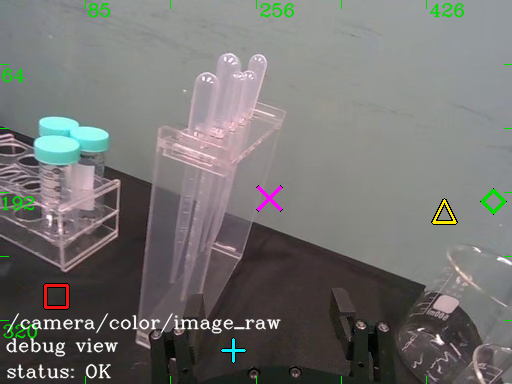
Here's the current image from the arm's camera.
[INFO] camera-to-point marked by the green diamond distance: 71.1 cm.
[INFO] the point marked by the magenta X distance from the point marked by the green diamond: 53.0 cm.
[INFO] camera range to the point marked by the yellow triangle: 75.4 cm.
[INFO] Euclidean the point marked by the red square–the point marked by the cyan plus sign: 16.9 cm.
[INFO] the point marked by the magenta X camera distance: 87.6 cm.
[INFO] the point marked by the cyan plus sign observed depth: 29.0 cm.
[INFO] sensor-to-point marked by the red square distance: 28.5 cm.
